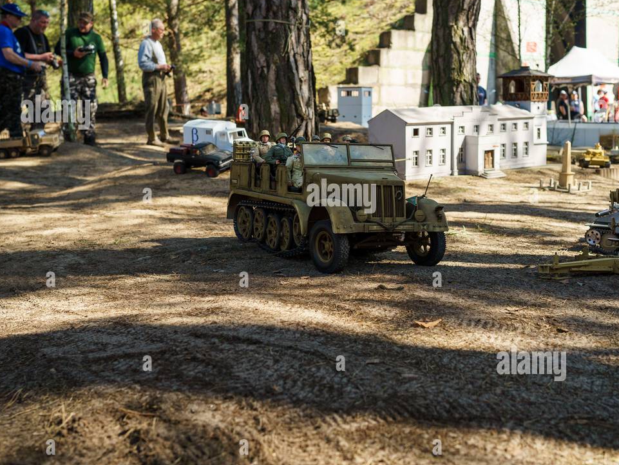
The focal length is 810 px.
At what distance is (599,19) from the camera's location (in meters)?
39.5

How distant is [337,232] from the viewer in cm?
902

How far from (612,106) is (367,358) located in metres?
30.4

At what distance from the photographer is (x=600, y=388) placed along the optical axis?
224 inches

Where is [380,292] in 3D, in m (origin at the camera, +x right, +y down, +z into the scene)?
(0.73, 0.61, 8.27)

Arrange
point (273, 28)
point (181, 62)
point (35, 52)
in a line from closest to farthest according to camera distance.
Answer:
point (273, 28)
point (35, 52)
point (181, 62)

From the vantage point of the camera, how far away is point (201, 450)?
4.71m

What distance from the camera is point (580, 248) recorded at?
11.2 m

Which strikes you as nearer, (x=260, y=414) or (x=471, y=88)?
(x=260, y=414)

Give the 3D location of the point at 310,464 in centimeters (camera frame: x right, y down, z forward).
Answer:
(1, 130, 454)

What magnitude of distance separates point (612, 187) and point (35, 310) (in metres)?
13.8

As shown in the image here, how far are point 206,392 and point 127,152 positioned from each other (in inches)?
536

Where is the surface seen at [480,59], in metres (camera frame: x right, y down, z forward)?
(7.22, -7.28, 33.78)

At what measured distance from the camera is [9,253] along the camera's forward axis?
10.6m

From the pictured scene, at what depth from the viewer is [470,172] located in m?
18.2

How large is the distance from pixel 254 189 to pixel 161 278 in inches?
98.2

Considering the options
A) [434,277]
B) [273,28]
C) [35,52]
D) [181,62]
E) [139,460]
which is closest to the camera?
[139,460]

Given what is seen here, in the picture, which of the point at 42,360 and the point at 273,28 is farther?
the point at 273,28

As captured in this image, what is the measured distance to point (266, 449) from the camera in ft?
15.3

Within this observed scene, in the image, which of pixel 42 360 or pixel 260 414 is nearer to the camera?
pixel 260 414

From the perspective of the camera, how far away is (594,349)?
6.55 meters

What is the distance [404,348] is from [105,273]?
4.45 m

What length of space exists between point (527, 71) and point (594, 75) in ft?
29.8
